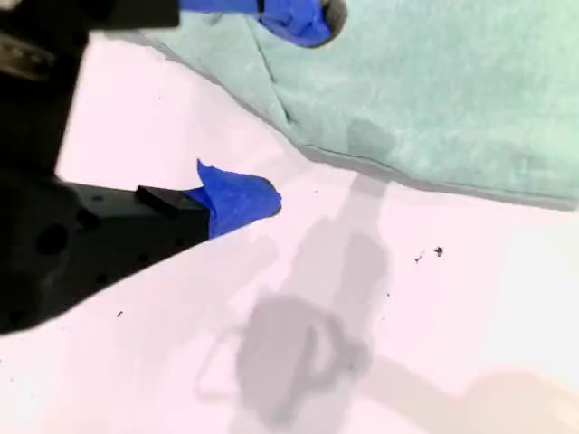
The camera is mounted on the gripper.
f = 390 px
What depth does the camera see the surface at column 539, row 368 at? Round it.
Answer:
~0.13 metres.
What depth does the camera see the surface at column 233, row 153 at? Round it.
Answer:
~0.22 metres.
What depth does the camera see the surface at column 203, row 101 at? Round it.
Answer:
~0.24 metres.
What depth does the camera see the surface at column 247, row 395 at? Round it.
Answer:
~0.17 metres.
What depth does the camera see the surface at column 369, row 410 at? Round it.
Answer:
~0.14 metres.
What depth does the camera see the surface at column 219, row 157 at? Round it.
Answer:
~0.22 metres.
